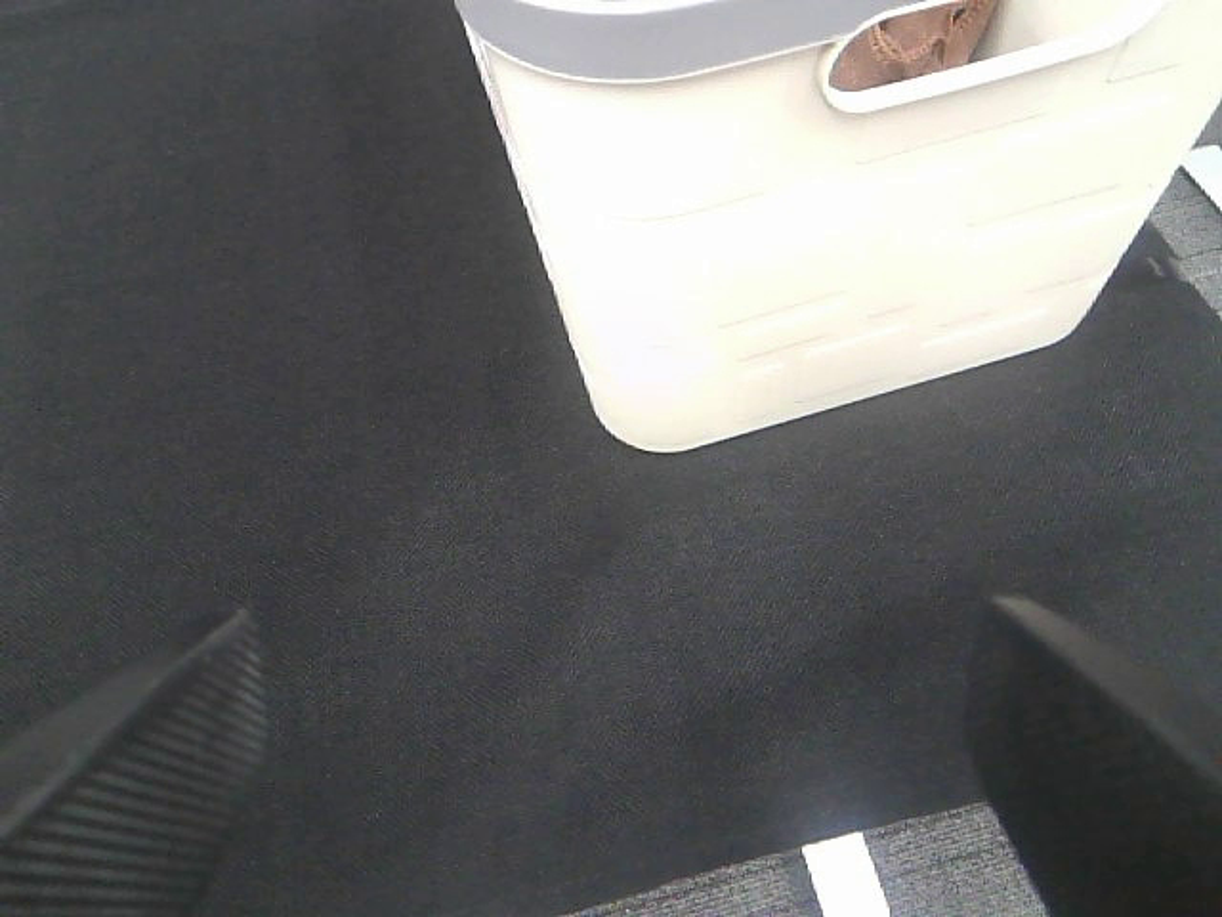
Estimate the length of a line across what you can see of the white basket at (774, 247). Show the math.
Real size ≈ 20.2 cm
Edges: (535, 230), (1142, 220)
Size in pixels = √((1142 − 535)² + (230 − 220)²) = 607 px
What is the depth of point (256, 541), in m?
0.380
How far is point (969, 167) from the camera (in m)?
0.274
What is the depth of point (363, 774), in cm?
32.7
